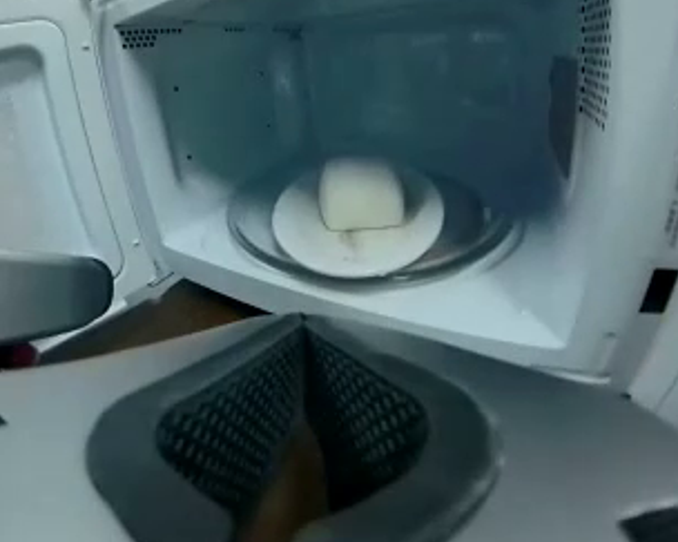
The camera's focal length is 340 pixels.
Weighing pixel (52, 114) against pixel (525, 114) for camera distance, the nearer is pixel (52, 114).
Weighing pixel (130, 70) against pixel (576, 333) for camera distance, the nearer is pixel (576, 333).
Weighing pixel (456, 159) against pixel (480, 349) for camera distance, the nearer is pixel (480, 349).
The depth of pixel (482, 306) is 18 cm.
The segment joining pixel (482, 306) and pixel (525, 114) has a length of 26 cm.
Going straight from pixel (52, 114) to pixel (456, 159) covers 39 cm.
